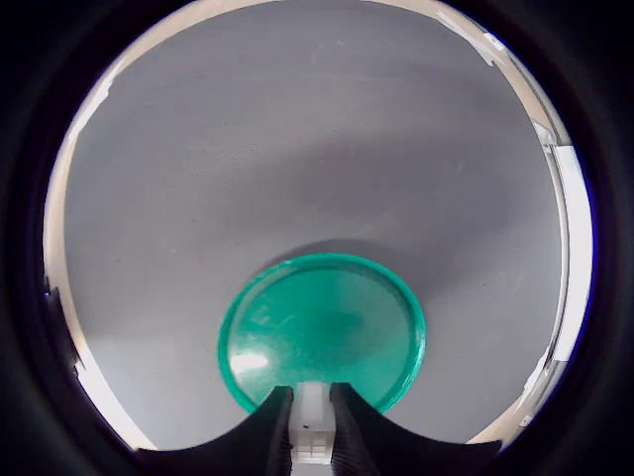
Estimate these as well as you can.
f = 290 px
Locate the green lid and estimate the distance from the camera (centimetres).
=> [323, 331], 11 cm
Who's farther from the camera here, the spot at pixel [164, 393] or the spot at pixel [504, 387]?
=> The spot at pixel [504, 387]
